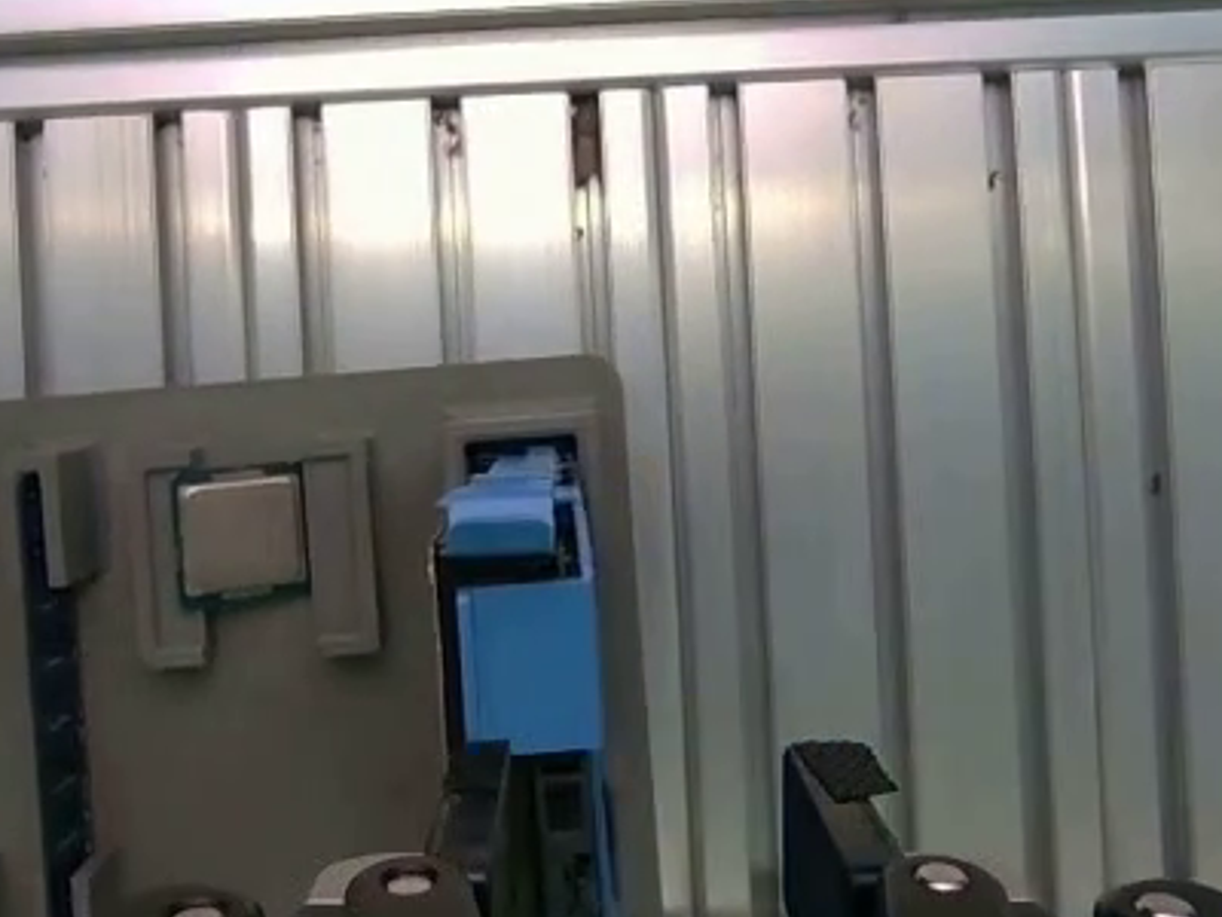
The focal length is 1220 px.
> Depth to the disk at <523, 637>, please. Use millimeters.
about 187 millimeters
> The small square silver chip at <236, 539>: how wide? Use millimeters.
about 32 millimeters
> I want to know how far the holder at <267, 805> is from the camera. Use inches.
about 13.1 inches
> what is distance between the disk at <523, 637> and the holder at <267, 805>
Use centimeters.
about 18.6 centimeters
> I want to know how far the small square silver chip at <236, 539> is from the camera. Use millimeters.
about 326 millimeters
